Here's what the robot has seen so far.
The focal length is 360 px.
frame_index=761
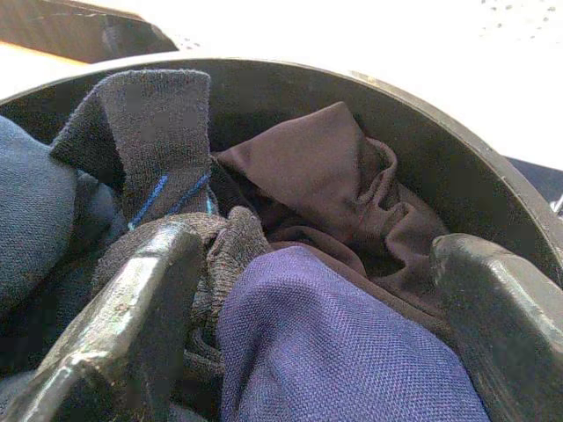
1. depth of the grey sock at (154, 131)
roughly 14.1 centimetres
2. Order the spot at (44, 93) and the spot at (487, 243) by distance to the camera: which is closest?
the spot at (487, 243)
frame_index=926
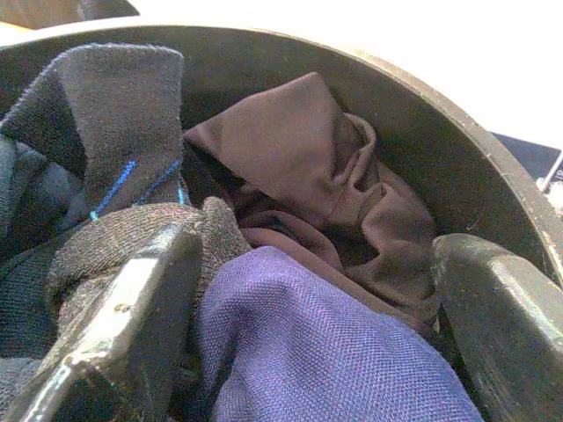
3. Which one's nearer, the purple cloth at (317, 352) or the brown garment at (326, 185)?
the purple cloth
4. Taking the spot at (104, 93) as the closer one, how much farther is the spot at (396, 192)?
roughly 4.8 centimetres
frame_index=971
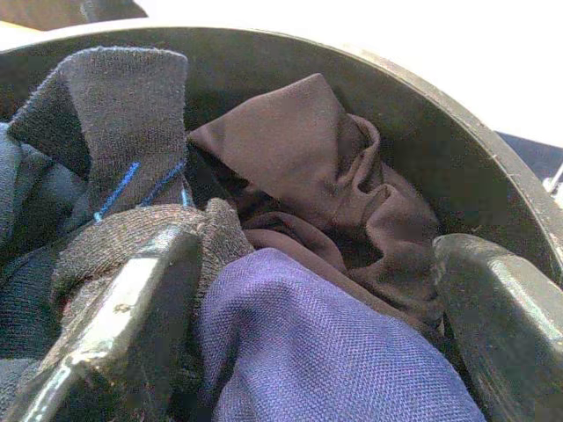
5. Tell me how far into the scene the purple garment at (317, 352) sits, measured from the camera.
roughly 7.7 centimetres
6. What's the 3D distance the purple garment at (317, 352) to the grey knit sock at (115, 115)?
roughly 10.5 centimetres
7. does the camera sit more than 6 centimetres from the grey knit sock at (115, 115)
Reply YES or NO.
YES
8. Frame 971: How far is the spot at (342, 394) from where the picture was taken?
roughly 7.1 centimetres
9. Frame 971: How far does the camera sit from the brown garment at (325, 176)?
roughly 16.4 centimetres
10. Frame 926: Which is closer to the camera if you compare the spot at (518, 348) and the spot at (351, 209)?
the spot at (518, 348)
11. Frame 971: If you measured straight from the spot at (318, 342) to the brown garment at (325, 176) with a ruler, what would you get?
roughly 9.8 centimetres
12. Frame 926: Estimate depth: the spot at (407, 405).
roughly 6.6 centimetres
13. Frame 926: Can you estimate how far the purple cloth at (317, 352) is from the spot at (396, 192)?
roughly 11.0 centimetres
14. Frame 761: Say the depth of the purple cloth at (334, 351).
roughly 7.7 centimetres
